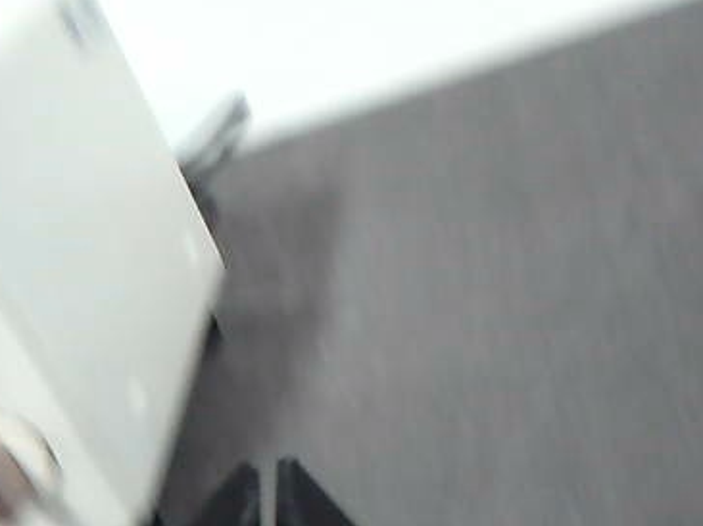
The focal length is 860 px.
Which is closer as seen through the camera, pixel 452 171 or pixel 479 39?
pixel 452 171

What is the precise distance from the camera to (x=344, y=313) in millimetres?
472

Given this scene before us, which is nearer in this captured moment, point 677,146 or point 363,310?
point 363,310

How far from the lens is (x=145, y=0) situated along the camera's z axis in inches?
26.34

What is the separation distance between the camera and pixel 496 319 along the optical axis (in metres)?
0.423

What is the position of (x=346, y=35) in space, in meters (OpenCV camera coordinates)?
(-0.004, -0.178, 0.683)

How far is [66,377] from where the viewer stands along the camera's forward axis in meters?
0.309

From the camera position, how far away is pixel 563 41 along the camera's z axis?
2.276ft

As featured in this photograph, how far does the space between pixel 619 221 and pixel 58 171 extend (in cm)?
28.2

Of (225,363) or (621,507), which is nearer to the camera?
(621,507)

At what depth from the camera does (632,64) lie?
619mm

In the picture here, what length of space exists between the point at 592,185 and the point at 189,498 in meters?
0.282

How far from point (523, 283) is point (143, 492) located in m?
0.214

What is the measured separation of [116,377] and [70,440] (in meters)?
0.042

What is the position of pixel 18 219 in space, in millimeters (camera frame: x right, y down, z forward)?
(-121, -16, 306)

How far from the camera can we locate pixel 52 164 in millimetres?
342

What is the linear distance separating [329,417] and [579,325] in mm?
120

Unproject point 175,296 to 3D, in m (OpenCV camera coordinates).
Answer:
(-0.087, 0.017, 0.424)

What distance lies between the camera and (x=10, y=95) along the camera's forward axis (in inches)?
12.75

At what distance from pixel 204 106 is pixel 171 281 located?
31.8 cm

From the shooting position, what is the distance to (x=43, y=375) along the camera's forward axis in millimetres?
295

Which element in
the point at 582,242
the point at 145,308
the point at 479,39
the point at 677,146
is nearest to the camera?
the point at 145,308

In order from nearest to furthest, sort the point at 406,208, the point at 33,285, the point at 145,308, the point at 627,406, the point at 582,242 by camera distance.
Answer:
the point at 33,285, the point at 627,406, the point at 145,308, the point at 582,242, the point at 406,208
